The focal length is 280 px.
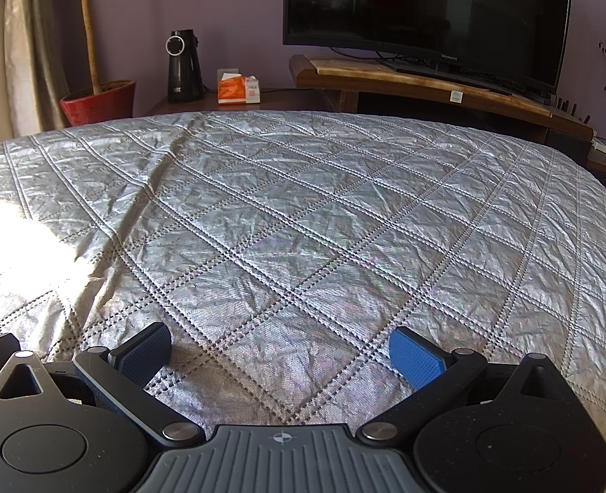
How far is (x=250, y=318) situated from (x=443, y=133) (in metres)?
0.381

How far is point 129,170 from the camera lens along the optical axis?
27.1 centimetres

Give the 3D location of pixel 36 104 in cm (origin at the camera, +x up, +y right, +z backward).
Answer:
(48.2, -87.2, -71.6)

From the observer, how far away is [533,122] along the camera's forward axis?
82.8cm

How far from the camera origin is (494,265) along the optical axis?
196mm

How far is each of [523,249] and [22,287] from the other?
0.360 meters

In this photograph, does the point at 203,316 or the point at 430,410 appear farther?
the point at 203,316

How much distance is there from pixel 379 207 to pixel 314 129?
0.562ft

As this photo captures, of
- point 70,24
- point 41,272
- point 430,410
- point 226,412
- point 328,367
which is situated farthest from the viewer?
point 70,24

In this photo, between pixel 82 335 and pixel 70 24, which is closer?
pixel 82 335

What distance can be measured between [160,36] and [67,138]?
0.944 m

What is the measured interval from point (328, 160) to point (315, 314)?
183 mm

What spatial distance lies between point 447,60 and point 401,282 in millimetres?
1018

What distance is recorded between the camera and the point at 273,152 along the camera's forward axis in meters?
0.307

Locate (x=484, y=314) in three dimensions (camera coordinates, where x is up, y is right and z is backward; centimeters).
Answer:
(-3.8, 10.5, -16.2)

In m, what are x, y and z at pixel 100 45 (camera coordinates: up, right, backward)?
(0.835, -0.810, -0.932)

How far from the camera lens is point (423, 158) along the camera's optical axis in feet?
1.054

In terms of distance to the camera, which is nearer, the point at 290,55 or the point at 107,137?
the point at 107,137

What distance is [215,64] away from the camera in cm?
109.0

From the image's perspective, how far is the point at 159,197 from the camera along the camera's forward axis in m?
0.234

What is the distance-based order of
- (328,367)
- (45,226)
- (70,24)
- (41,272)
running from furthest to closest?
(70,24)
(45,226)
(41,272)
(328,367)

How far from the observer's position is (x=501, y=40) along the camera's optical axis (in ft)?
2.618

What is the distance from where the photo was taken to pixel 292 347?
14.3cm
